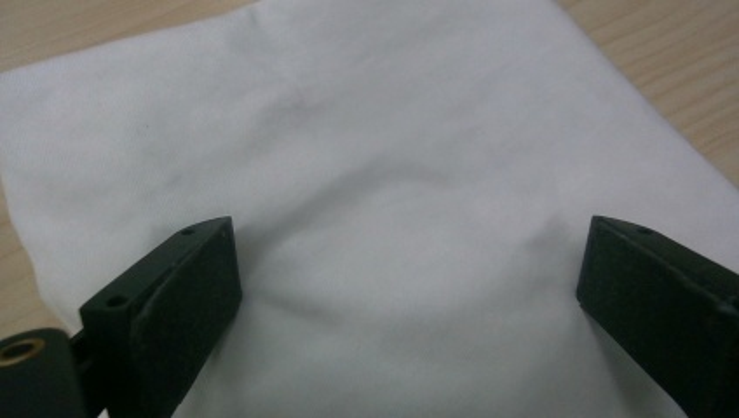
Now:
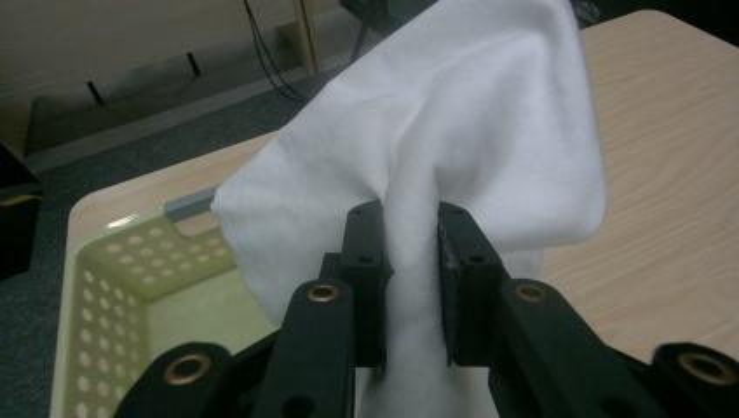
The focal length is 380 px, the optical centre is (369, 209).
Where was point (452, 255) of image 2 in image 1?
on the gripper
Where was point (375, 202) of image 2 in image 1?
moved
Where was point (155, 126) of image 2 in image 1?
out of view
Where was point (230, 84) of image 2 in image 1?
out of view
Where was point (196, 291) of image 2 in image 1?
out of view
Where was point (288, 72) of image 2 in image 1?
out of view
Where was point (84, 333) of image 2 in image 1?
out of view
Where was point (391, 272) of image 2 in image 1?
moved
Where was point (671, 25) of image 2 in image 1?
out of view
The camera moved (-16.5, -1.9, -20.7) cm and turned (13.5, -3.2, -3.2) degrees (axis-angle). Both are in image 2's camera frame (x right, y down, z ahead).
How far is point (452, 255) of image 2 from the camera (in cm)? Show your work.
Match in image 1: it moves with the camera, so can't triangulate
Depth by eye ≈ 8.0 cm
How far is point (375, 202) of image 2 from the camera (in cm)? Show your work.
Match in image 1: it moved, so can't triangulate
Depth by eye ≈ 10.1 cm
